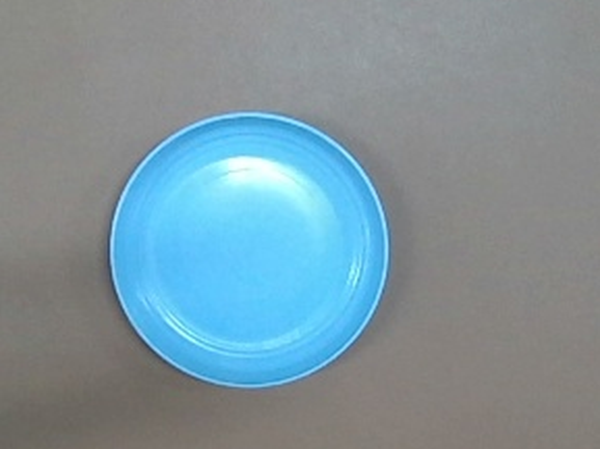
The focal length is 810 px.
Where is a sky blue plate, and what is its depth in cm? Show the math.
Position in the image: (250, 240)
Edges: (111, 250), (387, 250)
Span in the image = 387 - 111 = 276 px
Real span ≈ 19.8 cm
Depth = focal length × real span / span in the image = 810 × 19.8 / 276 = 58.1 cm
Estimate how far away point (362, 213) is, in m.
0.583
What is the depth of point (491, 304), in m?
0.609
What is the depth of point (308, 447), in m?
0.630
